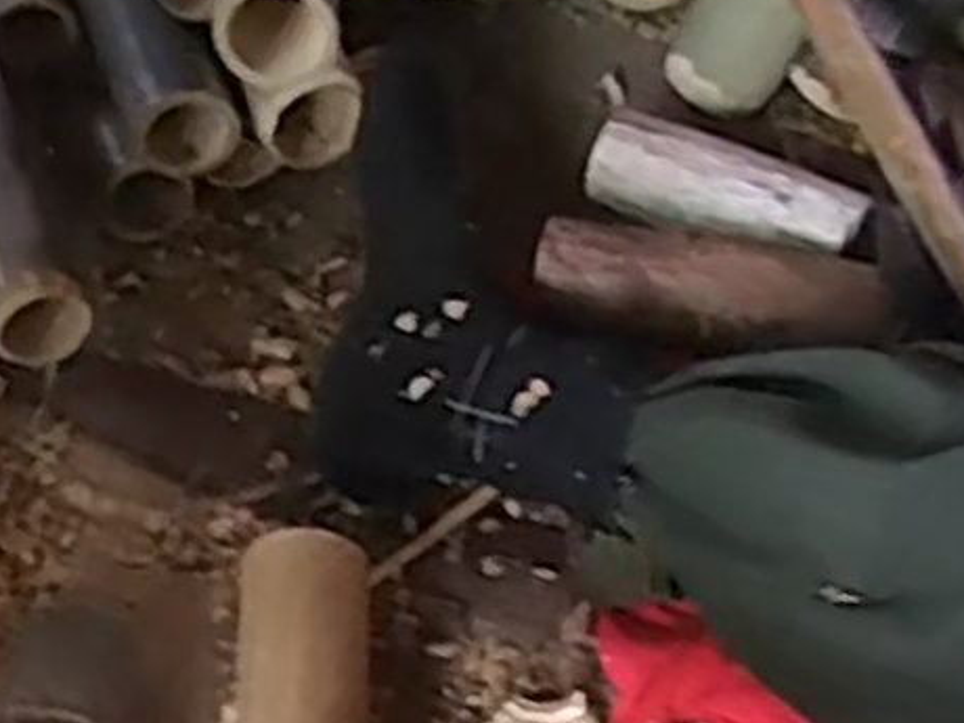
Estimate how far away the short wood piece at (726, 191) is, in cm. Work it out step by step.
Opposite edges: (588, 152), (860, 236)
Actual size ≈ 15.9 cm
Apparent size = √((860 − 588)² + (236 − 152)²) = 285 px
Focal length ≈ 1580 px
Distance from the camera = focal length × actual size / apparent size = 1580 × 15.9 / 285 = 88.1 cm
